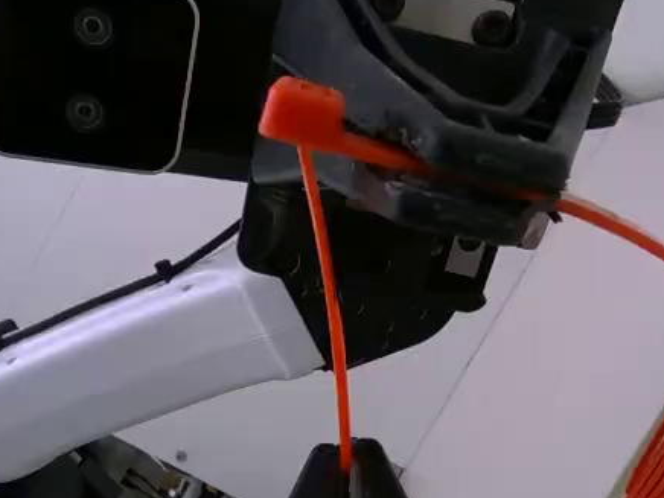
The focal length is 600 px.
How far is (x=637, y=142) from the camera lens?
2.483 ft

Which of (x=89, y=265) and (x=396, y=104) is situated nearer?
(x=396, y=104)

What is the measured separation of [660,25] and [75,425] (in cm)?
70.0

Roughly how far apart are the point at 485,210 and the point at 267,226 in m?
0.081

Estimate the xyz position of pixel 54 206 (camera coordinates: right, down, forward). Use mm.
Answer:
(-377, -58, 817)

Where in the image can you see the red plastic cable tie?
[334,311]

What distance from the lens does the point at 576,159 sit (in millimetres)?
877

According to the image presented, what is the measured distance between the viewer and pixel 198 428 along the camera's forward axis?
85.4 cm

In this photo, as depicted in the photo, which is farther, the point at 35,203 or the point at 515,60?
the point at 35,203

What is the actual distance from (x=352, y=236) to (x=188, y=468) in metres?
0.804

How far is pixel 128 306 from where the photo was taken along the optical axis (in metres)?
0.261

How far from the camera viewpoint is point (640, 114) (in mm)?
789

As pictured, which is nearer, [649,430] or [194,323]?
[194,323]

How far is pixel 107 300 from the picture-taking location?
11.16 inches

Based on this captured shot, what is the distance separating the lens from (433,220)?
72 mm

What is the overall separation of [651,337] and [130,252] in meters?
0.643

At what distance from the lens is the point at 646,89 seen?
2.608 feet

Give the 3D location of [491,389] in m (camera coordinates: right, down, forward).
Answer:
(0.206, 0.182, 0.767)
